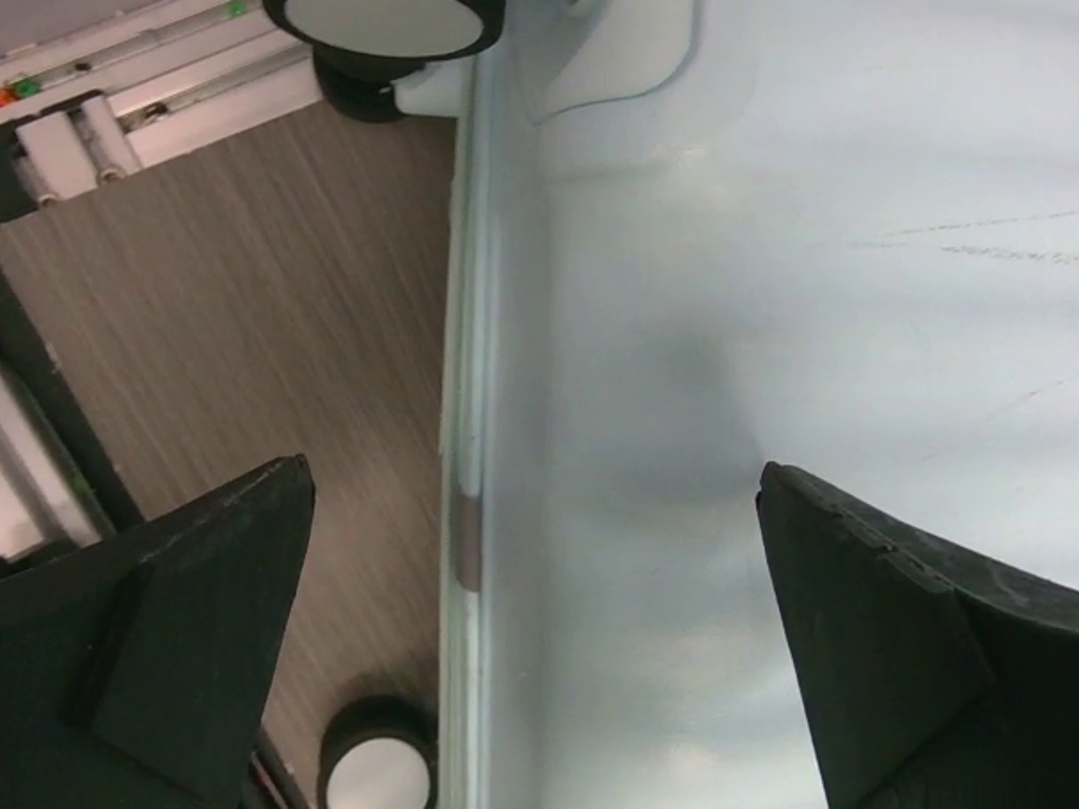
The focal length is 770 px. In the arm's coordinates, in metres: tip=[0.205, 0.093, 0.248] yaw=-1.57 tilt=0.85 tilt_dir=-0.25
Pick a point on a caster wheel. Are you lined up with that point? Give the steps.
Caster wheel: at (377, 742)
Where the gripper would land if lowered straight down: (408, 394)
Gap right in the picture ≈ -0.019 m
Gap up in the picture ≈ -0.158 m
Picture right, in the arm's axes = (cos(yaw), sin(yaw)) = (cos(-1.57), sin(-1.57)) = (0.001, -1.000)
Picture up, in the arm's axes = (-sin(yaw), cos(yaw)) = (1.000, 0.001)
Move = gap right × picture right + gap up × picture up = -0.019 × (0.001, -1.000) + (-0.158) × (1.000, 0.001) = (-0.158, 0.019) m
Goal = tip + move = (0.205, 0.093) + (-0.158, 0.019) = (0.047, 0.112) m
Length of the move = √((-0.158)² + 0.019²) = 0.159 m
Lined up (within 0.02 m)? 0.159 ≥ 0.02, so no
